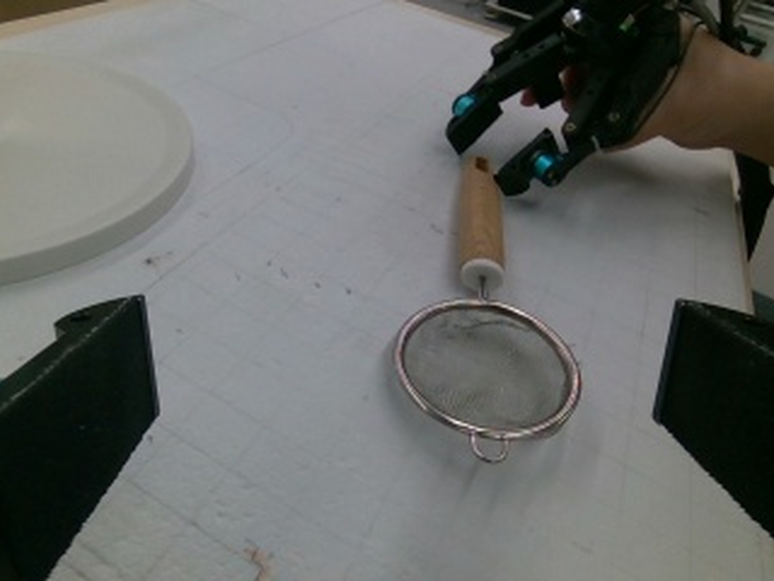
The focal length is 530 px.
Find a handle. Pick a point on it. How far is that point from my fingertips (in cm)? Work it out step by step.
Where the fingertips would meet: at (401, 320), depth ≈ 11.2 cm
Handle: at (482, 219), depth ≈ 26.4 cm
Ahead = object depth - fingertip depth = 26.4 - 11.2 = 15.2 cm
Right of the fingertips ≈ 5.6 cm
Down from the fingertips ≈ -4.2 cm
Total distance = sqrt(ahead^2 + right^2 + down^2) = sqrt(15.2^2 + 5.6^2 + (-4.2)^2) = 16.7 cm
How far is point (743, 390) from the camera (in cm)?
7.8
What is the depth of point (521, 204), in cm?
32.2
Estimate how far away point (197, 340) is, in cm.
20.1
